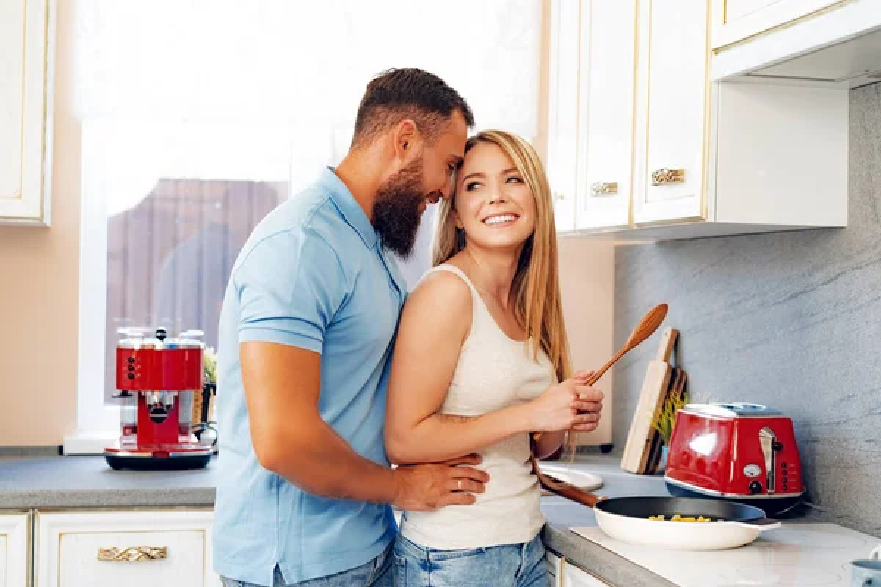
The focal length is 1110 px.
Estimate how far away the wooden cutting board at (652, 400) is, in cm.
285.5
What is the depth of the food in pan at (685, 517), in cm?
197.7
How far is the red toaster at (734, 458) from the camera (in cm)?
218.0
